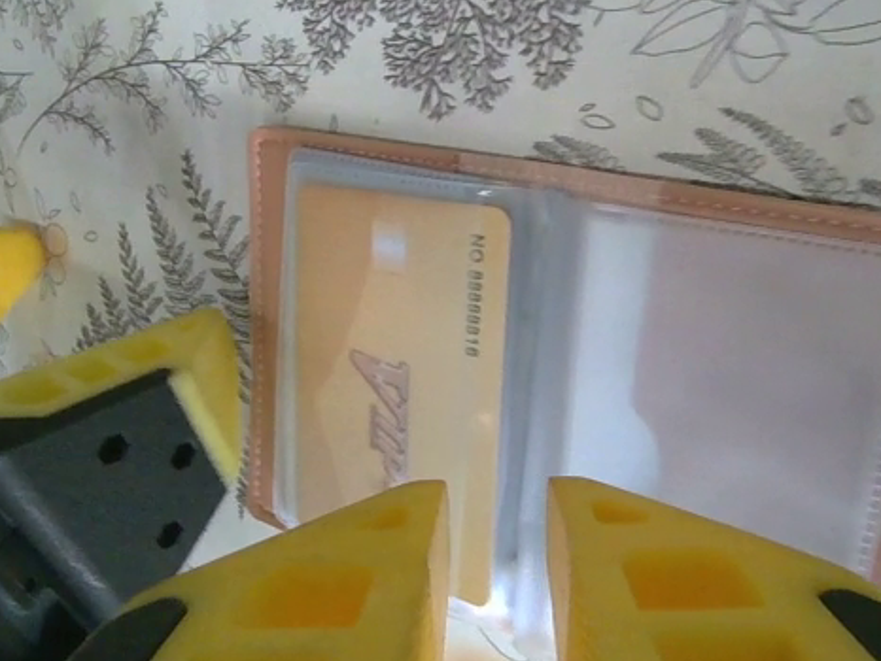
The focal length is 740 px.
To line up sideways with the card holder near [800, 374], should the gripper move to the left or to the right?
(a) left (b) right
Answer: b
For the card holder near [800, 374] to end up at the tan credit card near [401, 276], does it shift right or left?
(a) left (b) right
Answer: a
